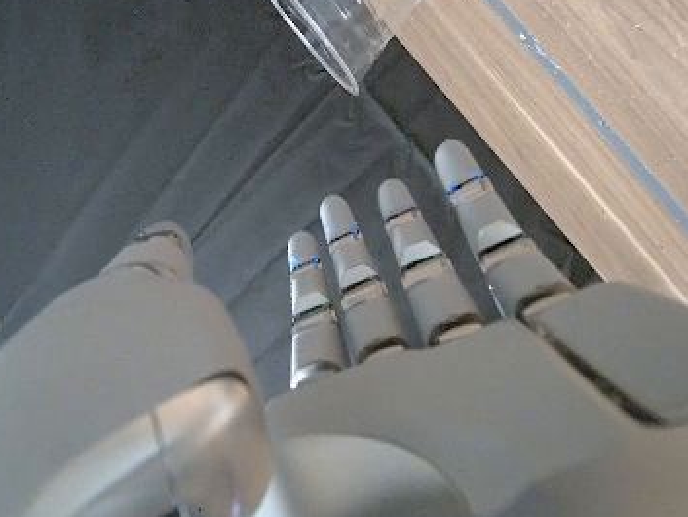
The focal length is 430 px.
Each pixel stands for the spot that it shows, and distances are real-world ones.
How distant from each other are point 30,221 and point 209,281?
12.93 inches

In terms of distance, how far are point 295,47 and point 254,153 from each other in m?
0.147

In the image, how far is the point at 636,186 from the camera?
35.3 cm

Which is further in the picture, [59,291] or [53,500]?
[59,291]

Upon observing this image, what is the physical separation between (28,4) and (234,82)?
0.374 metres

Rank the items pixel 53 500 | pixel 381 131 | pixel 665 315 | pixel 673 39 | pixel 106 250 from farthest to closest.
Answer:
pixel 106 250, pixel 381 131, pixel 673 39, pixel 665 315, pixel 53 500

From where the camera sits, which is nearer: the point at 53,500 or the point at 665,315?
the point at 53,500

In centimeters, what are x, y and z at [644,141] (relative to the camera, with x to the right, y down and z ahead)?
(19.6, -7.1, 30.2)

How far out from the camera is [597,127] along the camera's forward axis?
13.26 inches

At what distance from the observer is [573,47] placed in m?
0.287

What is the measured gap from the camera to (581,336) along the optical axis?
0.223 ft

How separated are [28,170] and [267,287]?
1.451 feet

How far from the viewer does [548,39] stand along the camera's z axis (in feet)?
0.996

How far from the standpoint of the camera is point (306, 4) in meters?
0.222

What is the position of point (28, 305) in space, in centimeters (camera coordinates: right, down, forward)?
(-53.3, 7.3, 69.1)

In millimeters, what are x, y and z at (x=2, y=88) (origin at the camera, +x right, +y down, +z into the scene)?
(-564, -257, 661)

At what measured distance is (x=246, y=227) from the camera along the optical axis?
2.074ft

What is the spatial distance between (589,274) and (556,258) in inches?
1.72

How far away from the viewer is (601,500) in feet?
0.173

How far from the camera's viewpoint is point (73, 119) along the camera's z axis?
650 mm

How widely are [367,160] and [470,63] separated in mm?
197

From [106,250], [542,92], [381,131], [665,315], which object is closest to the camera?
[665,315]
